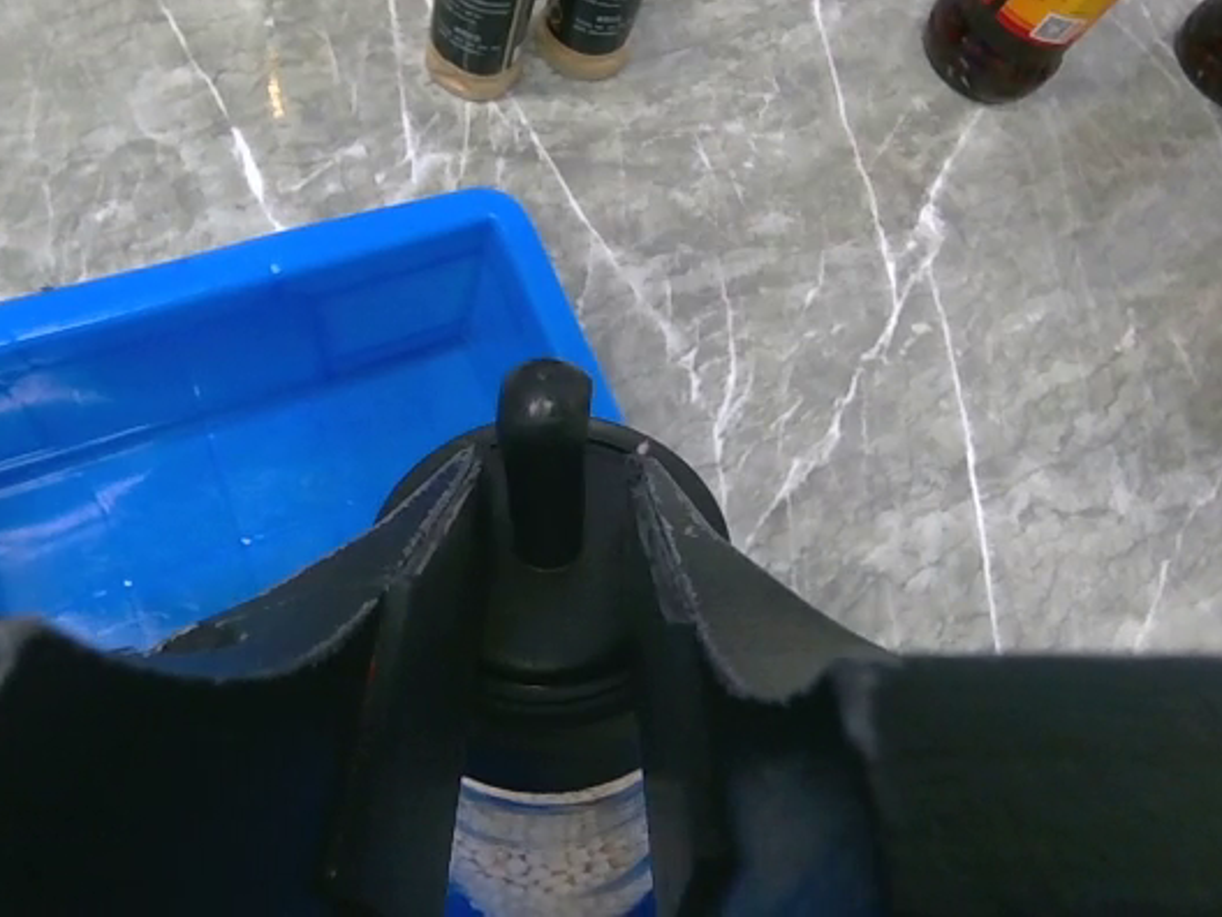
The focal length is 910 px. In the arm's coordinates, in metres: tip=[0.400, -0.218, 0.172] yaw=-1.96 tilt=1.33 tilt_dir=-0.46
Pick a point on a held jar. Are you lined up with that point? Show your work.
Held jar: pixel (545, 844)
Going straight down, the gripper lands at: (558, 474)
Gap right in the picture ≈ 0.006 m
Gap up in the picture ≈ -0.055 m
Picture right, in the arm's axes = (cos(yaw), sin(yaw)) = (cos(-1.96), sin(-1.96)) = (-0.379, -0.925)
Picture up, in the arm's axes = (-sin(yaw), cos(yaw)) = (0.925, -0.379)
Move = gap right · picture right + gap up · picture up = 0.006 · (-0.379, -0.925) + (-0.055) · (0.925, -0.379) = (-0.053, 0.015) m
Goal = tip + move = (0.400, -0.218) + (-0.053, 0.015) = (0.347, -0.203) m
Length of the move = √((-0.053)² + 0.015²) = 0.055 m
Lined up (within 0.02 m)? 0.055 ≥ 0.02, so no
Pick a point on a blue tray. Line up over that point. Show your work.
Blue tray: pixel (137, 387)
Going straight down, the gripper lands at: (558, 474)
Gap right in the picture ≈ -0.097 m
Gap up in the picture ≈ 0.054 m
Picture right, in the arm's axes = (cos(yaw), sin(yaw)) = (cos(-1.96), sin(-1.96)) = (-0.379, -0.925)
Picture up, in the arm's axes = (-sin(yaw), cos(yaw)) = (0.925, -0.379)
Move = gap right · picture right + gap up · picture up = -0.097 · (-0.379, -0.925) + 0.054 · (0.925, -0.379) = (0.087, 0.069) m
Goal = tip + move = (0.400, -0.218) + (0.087, 0.069) = (0.487, -0.149) m
Length of the move = √(0.087² + 0.069²) = 0.111 m
Lined up already (within 0.02 m)? 0.111 ≥ 0.02, so no
